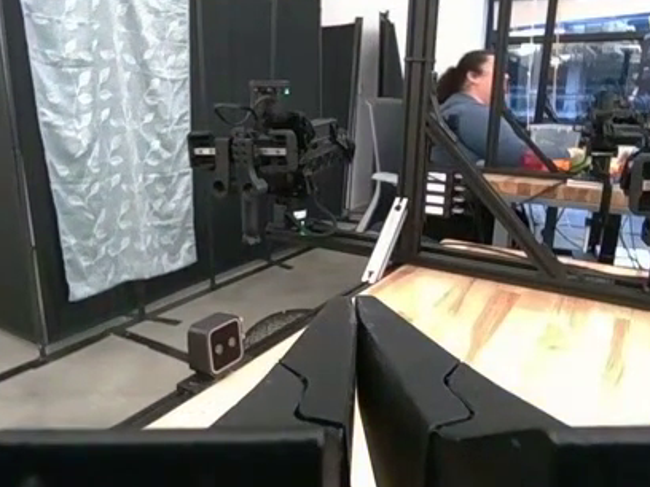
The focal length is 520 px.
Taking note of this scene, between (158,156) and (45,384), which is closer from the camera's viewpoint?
(45,384)

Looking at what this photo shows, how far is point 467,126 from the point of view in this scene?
191.6cm

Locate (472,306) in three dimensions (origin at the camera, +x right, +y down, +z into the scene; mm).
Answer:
(189, 81, 673)

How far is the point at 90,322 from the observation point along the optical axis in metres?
2.373

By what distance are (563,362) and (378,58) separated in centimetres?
417.0

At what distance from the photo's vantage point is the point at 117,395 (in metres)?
1.924

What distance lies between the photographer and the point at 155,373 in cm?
208.6

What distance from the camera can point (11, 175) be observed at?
2019 millimetres

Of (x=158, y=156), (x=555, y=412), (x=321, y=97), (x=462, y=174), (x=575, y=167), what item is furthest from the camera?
(x=321, y=97)

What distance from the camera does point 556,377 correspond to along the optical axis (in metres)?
0.503

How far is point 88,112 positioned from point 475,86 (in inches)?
64.55

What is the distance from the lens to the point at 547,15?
4.393m

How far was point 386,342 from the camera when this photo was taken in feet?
0.280

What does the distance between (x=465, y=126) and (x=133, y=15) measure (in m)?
1.641

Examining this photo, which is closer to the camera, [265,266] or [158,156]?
[158,156]

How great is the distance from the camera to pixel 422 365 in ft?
0.248

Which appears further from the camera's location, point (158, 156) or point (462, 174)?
point (158, 156)

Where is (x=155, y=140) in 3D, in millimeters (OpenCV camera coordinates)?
(-850, -515, 2570)

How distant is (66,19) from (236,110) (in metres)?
1.736

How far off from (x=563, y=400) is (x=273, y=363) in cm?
26.8

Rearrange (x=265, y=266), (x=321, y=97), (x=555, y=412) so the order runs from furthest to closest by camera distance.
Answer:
(x=321, y=97) > (x=265, y=266) > (x=555, y=412)

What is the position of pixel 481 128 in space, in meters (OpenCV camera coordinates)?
(0.575, -0.424, 1.905)

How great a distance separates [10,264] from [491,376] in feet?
7.407
